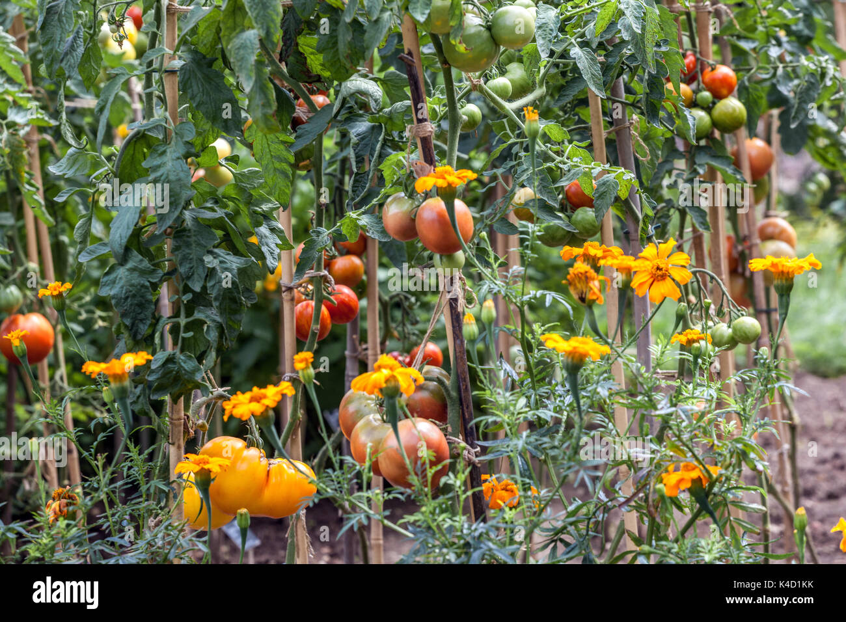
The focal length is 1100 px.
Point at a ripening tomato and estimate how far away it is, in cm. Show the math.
Location: (416, 452)
Edges: (379, 467), (446, 441)
Size in pixels = sqrt((446 - 379)^2 + (467 - 441)^2) = 72 px
Actual size: about 6.9 cm
Depth = focal length * actual size / size in pixels = 1100 * 6.9 / 72 = 105.4 cm
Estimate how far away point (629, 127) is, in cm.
130.0
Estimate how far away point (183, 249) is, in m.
1.105
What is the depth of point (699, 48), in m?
1.578
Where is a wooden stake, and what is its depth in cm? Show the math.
Location: (611, 309)
Edges: (591, 92), (631, 549)
Size in pixels = sqrt((631 - 591)^2 + (549 - 92)^2) = 459 px
Actual size: about 52.9 cm
Depth = focal length * actual size / size in pixels = 1100 * 52.9 / 459 = 126.8 cm
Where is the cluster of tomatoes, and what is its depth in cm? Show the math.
Location: (248, 485)
Edges: (183, 493), (313, 478)
Size in pixels = sqrt((313 - 183)^2 + (493 - 478)^2) = 131 px
Actual size: about 13.3 cm
Depth = focal length * actual size / size in pixels = 1100 * 13.3 / 131 = 111.7 cm
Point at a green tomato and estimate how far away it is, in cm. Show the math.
Location: (474, 47)
Edges: (460, 70), (484, 23)
Size in pixels = sqrt((484 - 460)^2 + (70 - 23)^2) = 53 px
Actual size: about 5.2 cm
Depth = focal length * actual size / size in pixels = 1100 * 5.2 / 53 = 107.9 cm
